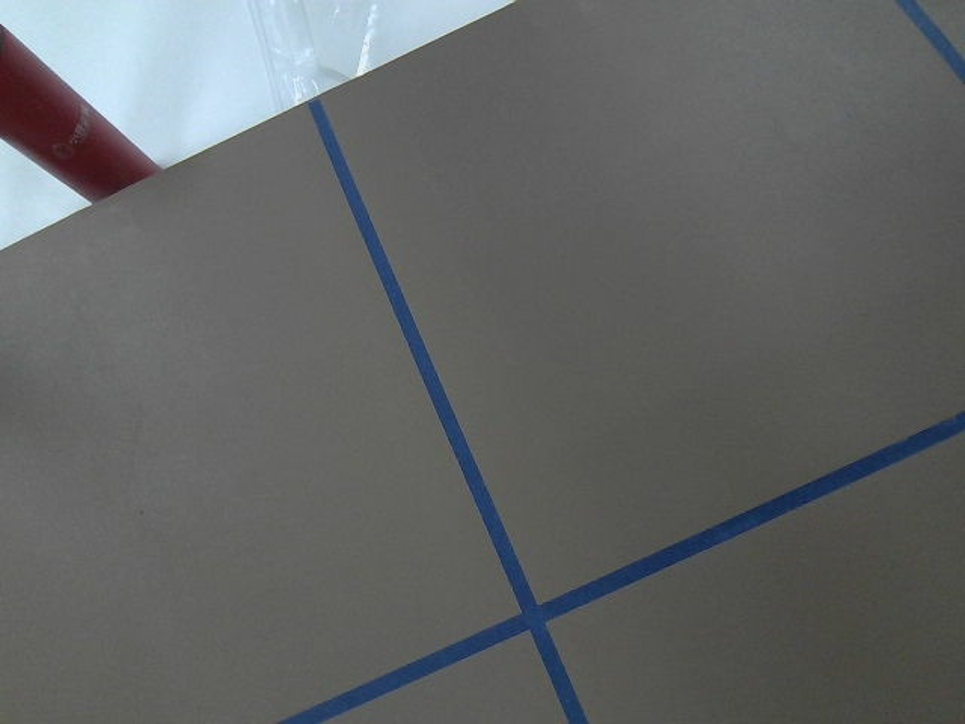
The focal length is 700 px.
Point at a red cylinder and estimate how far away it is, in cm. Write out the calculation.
Pixel: (68, 130)
Edge pixels: (27, 156), (81, 96)
Size in the image = √((81 − 27)² + (156 − 96)²) = 81 px
Actual size ≈ 5.3 cm
Distance from the camera = focal length × actual size ÷ size in the image = 700 × 5.3 ÷ 81 = 45.8 cm
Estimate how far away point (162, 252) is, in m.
0.48
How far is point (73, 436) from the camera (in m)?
0.46
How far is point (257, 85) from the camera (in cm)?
55.5
